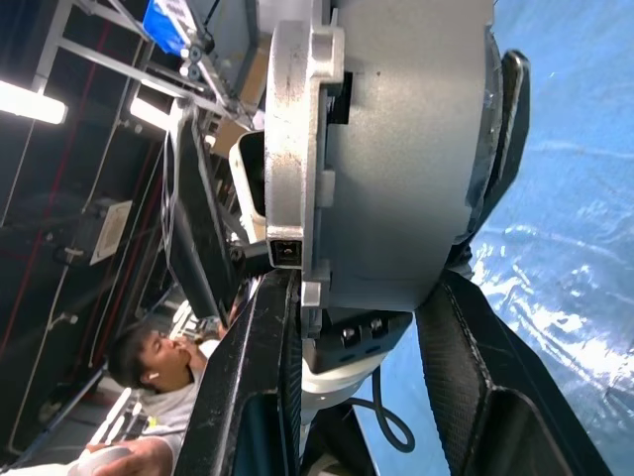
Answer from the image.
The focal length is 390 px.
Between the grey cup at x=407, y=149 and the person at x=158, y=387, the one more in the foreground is the grey cup.
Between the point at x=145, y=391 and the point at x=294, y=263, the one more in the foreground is the point at x=294, y=263.
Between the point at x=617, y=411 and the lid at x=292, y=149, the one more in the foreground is the lid at x=292, y=149.
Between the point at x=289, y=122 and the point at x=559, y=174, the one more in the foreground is the point at x=289, y=122.
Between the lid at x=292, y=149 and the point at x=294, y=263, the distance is 0.9 in.
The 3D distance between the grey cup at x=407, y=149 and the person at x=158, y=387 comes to 51.8 in.
